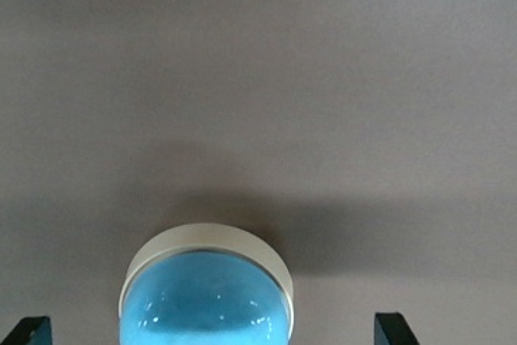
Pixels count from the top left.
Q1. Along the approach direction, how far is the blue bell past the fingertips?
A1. about 0.5 centimetres

